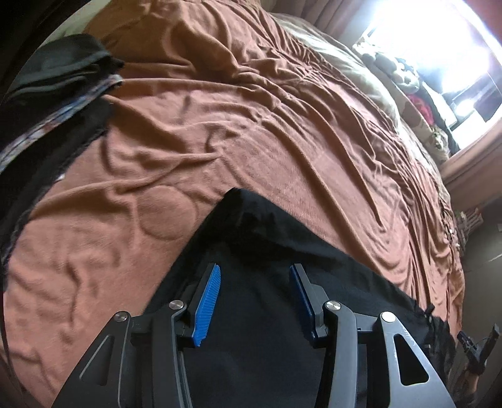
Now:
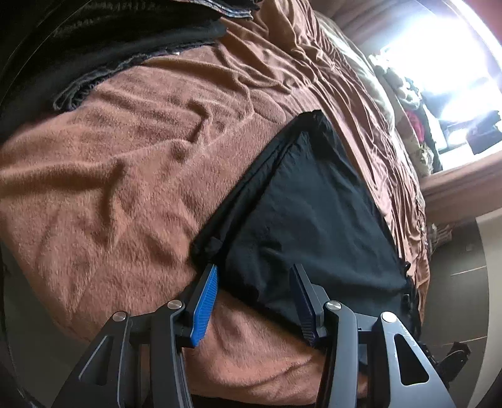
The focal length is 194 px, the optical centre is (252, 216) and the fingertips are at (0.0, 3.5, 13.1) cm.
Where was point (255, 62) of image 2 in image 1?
[155, 134]
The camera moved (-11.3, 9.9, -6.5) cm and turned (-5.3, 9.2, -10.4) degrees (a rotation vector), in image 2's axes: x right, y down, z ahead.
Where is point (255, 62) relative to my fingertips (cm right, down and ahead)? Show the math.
In image 1: (155, 134)
Lens distortion: too large to triangulate
Estimated depth ≈ 21.0 cm
Right of the camera ≈ 0.4 cm
Down from the camera ≈ -21.9 cm
Offset = (right, down, depth) - fingertips = (0.4, -21.9, 21.0) - (0.0, 3.5, 13.1) = (0.4, -25.4, 7.9) cm
Would closing now pinch that exact spot? no
